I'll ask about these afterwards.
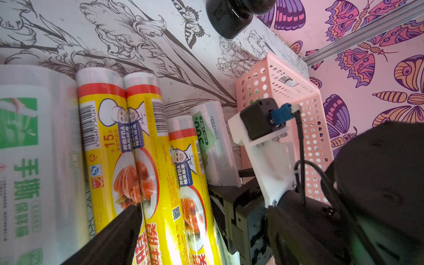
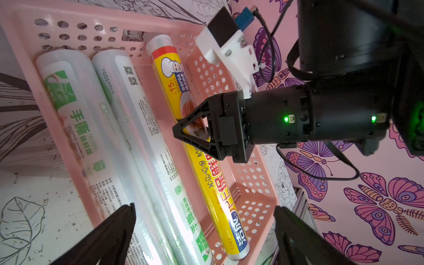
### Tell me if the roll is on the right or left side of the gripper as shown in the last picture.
left

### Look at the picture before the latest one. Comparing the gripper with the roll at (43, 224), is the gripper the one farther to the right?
yes

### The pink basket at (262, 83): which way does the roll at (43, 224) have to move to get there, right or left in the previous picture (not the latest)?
right

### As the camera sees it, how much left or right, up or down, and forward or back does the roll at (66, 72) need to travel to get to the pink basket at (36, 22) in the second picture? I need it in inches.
0.1 inches left, 1.2 inches up, 1.1 inches back

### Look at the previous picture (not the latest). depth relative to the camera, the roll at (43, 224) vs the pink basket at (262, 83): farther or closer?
closer

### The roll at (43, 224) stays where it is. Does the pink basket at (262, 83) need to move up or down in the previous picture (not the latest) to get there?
down

